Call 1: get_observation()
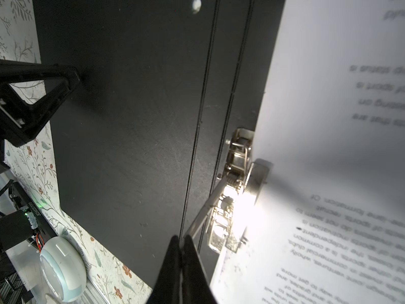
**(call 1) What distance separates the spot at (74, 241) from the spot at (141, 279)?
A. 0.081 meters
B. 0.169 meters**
B

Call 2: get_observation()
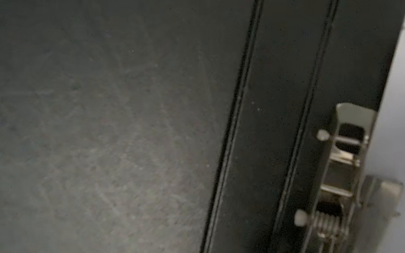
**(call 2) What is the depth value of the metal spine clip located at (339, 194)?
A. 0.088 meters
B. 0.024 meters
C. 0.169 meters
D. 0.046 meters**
A

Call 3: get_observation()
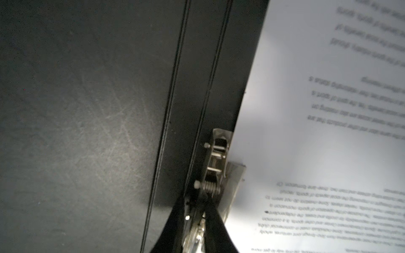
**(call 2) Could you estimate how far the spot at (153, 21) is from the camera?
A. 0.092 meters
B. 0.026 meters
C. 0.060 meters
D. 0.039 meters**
A

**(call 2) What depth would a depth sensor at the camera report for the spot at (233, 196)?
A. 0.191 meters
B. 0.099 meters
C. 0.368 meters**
B

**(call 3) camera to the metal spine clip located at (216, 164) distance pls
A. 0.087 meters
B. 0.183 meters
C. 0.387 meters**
A

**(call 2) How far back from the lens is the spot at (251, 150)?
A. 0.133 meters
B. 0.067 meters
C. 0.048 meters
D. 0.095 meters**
D

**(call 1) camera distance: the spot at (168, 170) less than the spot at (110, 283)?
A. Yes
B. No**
A

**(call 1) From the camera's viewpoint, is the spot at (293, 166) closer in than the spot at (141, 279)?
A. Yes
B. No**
A

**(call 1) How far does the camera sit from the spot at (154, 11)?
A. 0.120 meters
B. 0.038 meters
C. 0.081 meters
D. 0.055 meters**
A

